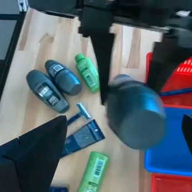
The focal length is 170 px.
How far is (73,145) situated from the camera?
34.1cm

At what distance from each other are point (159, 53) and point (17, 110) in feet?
1.130

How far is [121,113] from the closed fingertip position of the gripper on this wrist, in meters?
0.009

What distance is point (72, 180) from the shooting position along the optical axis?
340 mm

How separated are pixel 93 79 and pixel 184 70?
20.4 cm

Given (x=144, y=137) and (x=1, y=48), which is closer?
(x=144, y=137)

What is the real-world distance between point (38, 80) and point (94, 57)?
5.47 inches

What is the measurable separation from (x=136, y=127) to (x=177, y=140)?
27.1cm

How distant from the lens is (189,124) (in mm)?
95

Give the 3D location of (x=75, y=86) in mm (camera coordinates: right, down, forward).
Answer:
(-42, -19, 367)

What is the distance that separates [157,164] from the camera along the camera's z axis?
0.322 meters

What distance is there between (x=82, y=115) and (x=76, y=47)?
176 mm

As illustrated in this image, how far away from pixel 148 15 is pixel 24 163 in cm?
13.5

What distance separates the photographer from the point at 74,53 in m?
0.436

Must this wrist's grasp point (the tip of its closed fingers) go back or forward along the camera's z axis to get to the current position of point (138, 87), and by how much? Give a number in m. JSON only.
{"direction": "forward", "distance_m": 0.020}

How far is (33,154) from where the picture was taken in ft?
0.235

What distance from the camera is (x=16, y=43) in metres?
0.470

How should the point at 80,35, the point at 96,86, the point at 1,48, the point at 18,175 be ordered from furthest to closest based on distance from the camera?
the point at 1,48 → the point at 80,35 → the point at 96,86 → the point at 18,175

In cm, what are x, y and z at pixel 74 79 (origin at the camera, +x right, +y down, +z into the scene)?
(-4.3, -3.4, 37.1)

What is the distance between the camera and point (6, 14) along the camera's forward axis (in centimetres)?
164.5

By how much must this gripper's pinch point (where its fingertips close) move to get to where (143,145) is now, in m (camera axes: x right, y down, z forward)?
(0.011, 0.015, 0.007)

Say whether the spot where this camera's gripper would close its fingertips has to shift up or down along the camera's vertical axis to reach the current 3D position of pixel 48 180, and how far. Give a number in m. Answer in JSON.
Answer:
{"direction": "down", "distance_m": 0.022}

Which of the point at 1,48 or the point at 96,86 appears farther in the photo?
the point at 1,48

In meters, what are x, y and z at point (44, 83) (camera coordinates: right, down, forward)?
(-0.105, -0.026, 0.374)

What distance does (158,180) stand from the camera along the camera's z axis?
12.38 inches

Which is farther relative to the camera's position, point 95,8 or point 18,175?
point 95,8

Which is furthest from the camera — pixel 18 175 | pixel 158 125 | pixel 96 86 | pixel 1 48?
pixel 1 48
